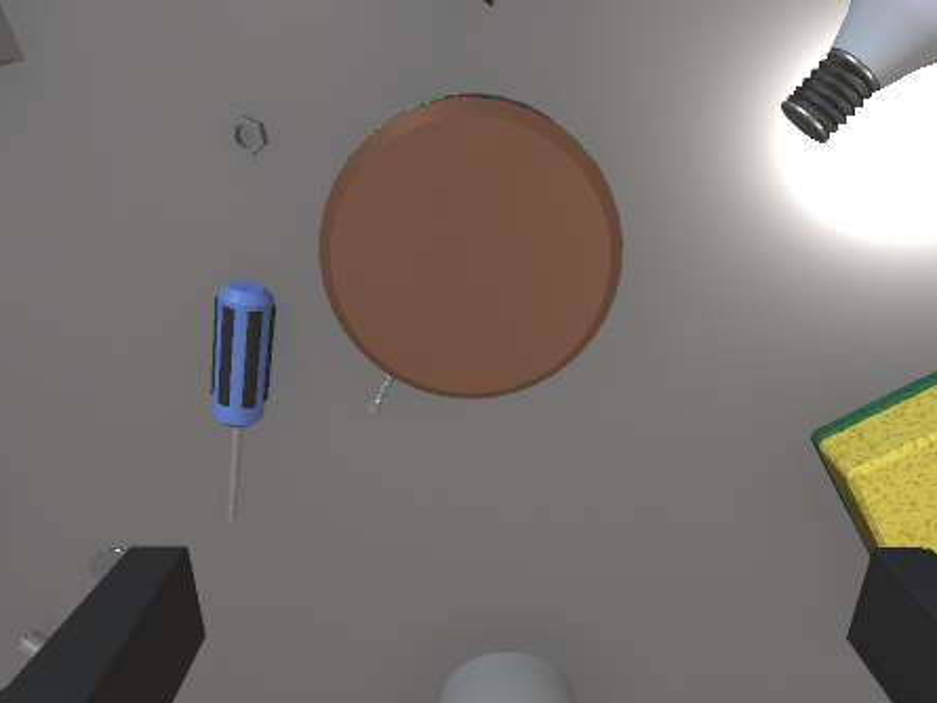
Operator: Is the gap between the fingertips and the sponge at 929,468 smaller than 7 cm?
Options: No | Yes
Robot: No
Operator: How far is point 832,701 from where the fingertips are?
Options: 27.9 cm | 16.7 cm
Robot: 27.9 cm
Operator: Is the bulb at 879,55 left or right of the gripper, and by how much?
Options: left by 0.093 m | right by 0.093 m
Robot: right by 0.093 m
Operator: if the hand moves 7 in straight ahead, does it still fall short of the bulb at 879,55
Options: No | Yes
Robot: No
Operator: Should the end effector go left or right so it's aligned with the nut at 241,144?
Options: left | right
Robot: left
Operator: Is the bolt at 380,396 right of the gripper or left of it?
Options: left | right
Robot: left
